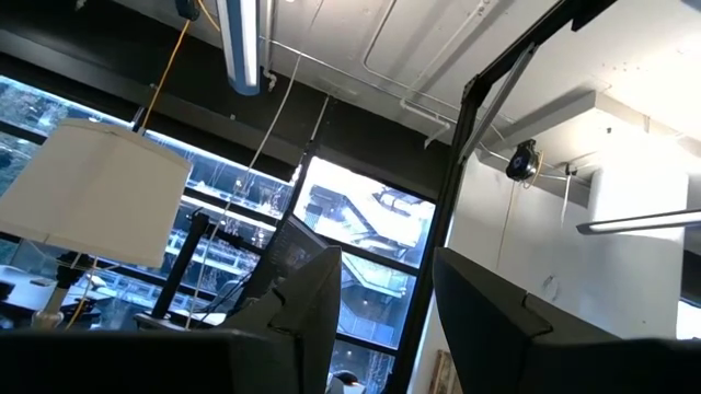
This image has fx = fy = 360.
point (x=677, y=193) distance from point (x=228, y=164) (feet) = 13.0
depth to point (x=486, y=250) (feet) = 11.2
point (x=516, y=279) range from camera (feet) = 10.9
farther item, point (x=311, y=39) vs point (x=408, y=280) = point (x=408, y=280)
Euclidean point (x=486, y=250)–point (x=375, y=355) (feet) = 5.0
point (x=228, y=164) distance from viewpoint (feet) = 11.6
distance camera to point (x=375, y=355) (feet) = 11.8
